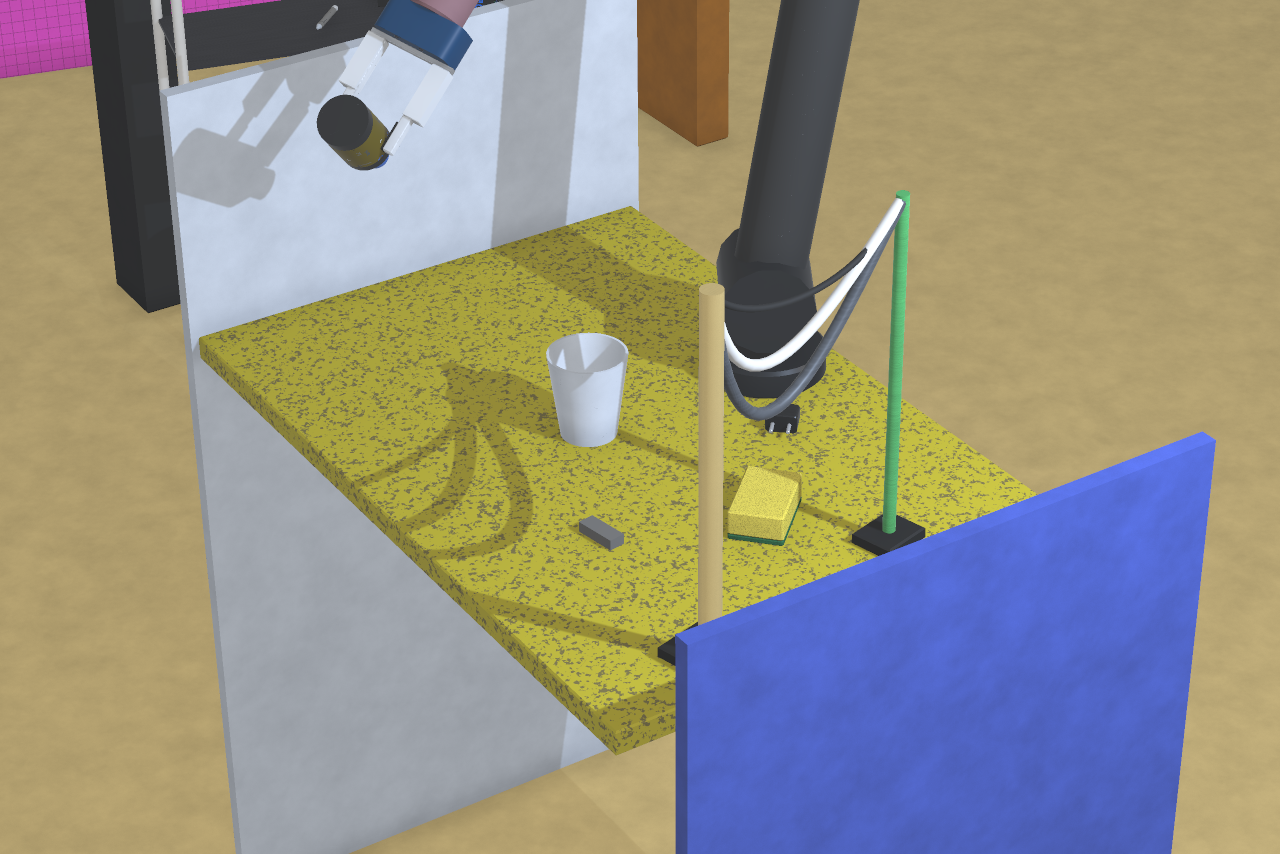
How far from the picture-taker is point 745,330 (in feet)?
11.212

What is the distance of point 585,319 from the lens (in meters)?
3.615

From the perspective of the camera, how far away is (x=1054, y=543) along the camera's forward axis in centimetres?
294.0

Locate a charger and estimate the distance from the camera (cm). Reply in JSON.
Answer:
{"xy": [784, 420], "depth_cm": 338.2}

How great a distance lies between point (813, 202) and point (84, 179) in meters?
2.776

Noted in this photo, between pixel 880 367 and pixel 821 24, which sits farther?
pixel 880 367

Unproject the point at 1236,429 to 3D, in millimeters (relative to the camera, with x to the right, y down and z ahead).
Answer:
(991, 4, 5014)

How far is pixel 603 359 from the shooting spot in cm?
338.6

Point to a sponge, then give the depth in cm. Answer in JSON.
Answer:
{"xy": [764, 506], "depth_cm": 319.8}

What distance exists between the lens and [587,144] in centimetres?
378.2

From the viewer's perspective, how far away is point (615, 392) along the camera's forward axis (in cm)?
333.7

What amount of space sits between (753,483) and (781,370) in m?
0.242

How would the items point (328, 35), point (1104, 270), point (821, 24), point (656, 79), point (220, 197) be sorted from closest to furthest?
point (821, 24) < point (220, 197) < point (328, 35) < point (1104, 270) < point (656, 79)

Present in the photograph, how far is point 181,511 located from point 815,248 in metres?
1.371

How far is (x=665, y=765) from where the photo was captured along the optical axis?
4.259 metres

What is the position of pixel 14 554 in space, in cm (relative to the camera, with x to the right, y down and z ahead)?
(-97.9, 20.0, 472.6)

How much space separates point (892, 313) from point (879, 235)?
0.110m

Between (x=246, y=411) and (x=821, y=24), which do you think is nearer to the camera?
(x=821, y=24)

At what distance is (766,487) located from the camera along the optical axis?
3230 millimetres
